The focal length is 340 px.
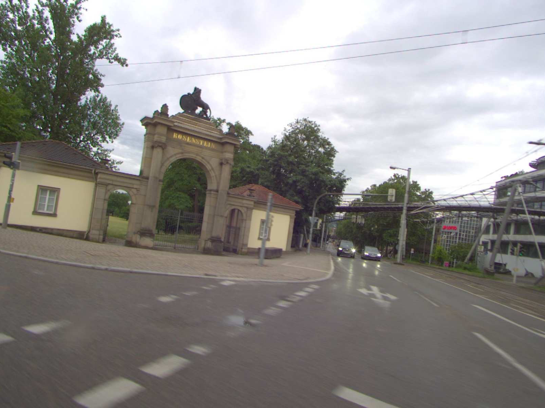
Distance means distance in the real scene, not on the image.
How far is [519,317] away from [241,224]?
69.0ft

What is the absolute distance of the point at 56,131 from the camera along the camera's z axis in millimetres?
36077

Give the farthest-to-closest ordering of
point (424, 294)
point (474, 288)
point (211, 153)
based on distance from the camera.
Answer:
point (211, 153), point (474, 288), point (424, 294)

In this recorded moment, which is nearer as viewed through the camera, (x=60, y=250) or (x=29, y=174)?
(x=60, y=250)

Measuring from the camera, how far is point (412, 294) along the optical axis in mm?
9851

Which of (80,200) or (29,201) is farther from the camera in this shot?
(80,200)

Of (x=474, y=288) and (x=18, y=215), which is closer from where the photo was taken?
(x=474, y=288)

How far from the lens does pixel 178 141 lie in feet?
77.8

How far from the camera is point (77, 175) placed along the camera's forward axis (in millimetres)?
21930

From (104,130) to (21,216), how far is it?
19892 mm

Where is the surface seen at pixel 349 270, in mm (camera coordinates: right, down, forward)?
(3558, 2971, 15372)

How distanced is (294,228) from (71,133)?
25262mm

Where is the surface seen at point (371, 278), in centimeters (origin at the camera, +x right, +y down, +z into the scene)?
(386, 281, 1302)

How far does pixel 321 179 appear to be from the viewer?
108 feet

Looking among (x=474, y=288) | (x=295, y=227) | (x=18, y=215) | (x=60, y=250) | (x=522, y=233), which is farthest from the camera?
(x=522, y=233)

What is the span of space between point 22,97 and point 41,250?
30285mm

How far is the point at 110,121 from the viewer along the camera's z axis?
37.0 m

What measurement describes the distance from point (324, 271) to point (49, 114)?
130 ft

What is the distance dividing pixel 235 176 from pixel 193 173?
6.17 meters

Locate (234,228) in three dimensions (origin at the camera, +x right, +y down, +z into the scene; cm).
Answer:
(-315, 196, 2783)

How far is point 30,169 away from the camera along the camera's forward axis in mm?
20567

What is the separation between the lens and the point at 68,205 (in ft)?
71.3

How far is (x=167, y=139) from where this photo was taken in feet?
76.3
